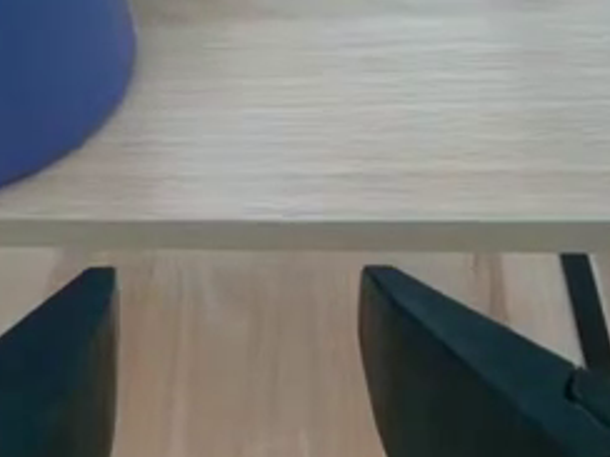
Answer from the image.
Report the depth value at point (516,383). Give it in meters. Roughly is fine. 0.08 meters.
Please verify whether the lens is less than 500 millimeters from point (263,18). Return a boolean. True
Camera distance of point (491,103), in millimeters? 211 millimeters.
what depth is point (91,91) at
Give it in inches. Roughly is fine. 8 inches.
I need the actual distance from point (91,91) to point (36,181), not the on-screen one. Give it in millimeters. 28 millimeters.
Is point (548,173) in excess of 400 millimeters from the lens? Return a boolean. False
